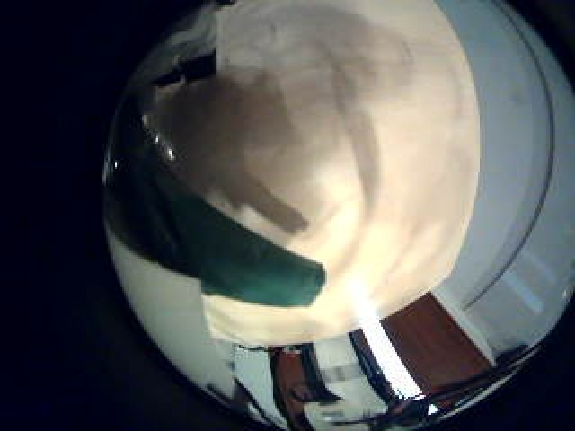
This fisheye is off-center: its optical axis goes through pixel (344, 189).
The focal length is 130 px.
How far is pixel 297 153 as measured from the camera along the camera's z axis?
2.80 inches

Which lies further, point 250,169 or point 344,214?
point 344,214

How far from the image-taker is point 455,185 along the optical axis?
12.4 centimetres

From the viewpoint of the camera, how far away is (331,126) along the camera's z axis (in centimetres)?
7.2

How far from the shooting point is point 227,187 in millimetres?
64

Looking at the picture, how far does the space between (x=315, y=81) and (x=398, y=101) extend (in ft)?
0.178

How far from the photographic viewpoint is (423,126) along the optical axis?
0.088 meters

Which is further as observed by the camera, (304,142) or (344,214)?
(344,214)

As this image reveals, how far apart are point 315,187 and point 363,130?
0.046 m

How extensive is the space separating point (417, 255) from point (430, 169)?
10.9 centimetres

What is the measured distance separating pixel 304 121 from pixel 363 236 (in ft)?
0.301

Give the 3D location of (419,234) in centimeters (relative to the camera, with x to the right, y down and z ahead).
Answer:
(7.9, 4.8, 12.9)

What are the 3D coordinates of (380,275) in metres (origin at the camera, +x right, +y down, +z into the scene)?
(0.039, 0.097, 0.133)

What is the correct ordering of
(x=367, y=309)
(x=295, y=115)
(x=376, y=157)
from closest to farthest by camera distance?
(x=295, y=115) → (x=376, y=157) → (x=367, y=309)

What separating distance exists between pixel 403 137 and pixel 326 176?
60mm

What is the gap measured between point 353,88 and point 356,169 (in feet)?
0.162

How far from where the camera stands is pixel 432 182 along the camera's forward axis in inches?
4.29

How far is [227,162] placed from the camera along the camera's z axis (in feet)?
0.197

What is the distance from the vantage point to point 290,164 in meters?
0.072

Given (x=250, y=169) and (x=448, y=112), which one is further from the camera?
(x=448, y=112)

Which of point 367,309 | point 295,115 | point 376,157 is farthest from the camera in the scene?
point 367,309

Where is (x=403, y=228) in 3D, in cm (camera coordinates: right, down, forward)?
(5.4, 3.7, 11.7)

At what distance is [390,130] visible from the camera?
0.269 ft
